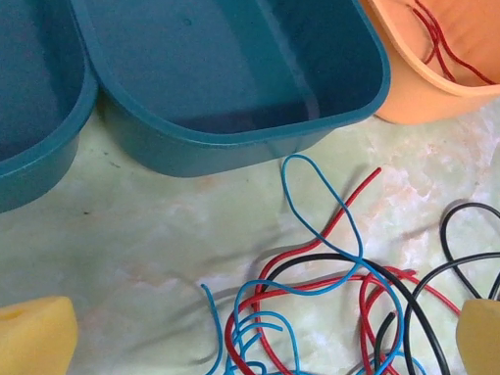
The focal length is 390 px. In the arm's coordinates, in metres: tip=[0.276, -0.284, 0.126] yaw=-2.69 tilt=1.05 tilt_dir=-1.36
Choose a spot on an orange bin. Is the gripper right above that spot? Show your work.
Orange bin: pixel (487, 31)
Where the gripper would land: (180, 333)
Gap right in the picture ≈ 0.232 m
Gap up in the picture ≈ 0.253 m
Picture right, in the arm's axes = (cos(yaw), sin(yaw)) = (cos(-2.69), sin(-2.69)) = (-0.900, -0.436)
Picture up, in the arm's axes = (-sin(yaw), cos(yaw)) = (0.436, -0.900)
Move = gap right · picture right + gap up · picture up = 0.232 · (-0.900, -0.436) + 0.253 · (0.436, -0.900) = (-0.098, -0.329) m
New position = tip + move = (0.276, -0.284) + (-0.098, -0.329) = (0.178, -0.613) m
Distance to move = √((-0.098)² + (-0.329)²) = 0.343 m
Lined up (within 0.02 m)? 0.343 ≥ 0.02, so no
